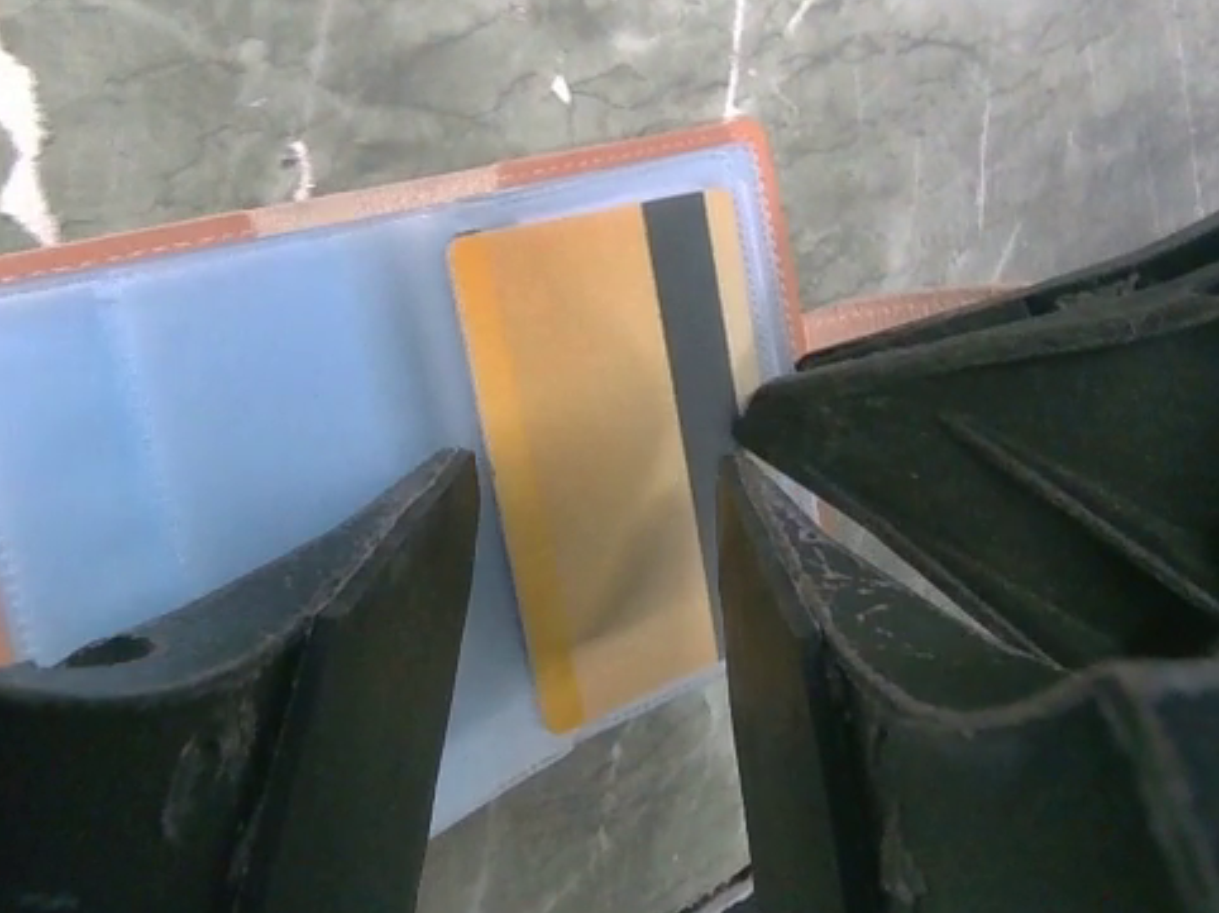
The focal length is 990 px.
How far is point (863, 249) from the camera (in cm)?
21.5
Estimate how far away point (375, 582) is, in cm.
9.8
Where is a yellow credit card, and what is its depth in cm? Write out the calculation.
Pixel: (605, 322)
Edge pixels: (587, 217), (677, 678)
Span in pixels = sqrt((677 - 587)**2 + (678 - 217)**2) = 470 px
Physical span ~ 8.3 cm
Distance from the camera = focal length * physical span / span in pixels = 990 * 8.3 / 470 = 17.5 cm
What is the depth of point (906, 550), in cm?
16.1
